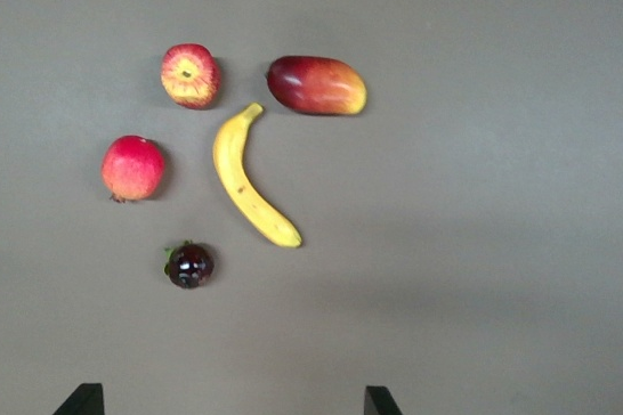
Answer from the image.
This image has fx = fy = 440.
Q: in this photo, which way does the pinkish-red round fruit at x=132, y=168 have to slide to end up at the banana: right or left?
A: Right
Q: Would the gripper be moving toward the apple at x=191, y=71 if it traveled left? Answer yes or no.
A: Yes
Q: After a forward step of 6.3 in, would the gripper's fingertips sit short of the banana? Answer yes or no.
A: Yes
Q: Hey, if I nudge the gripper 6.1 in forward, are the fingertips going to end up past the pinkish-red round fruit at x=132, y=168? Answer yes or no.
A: No
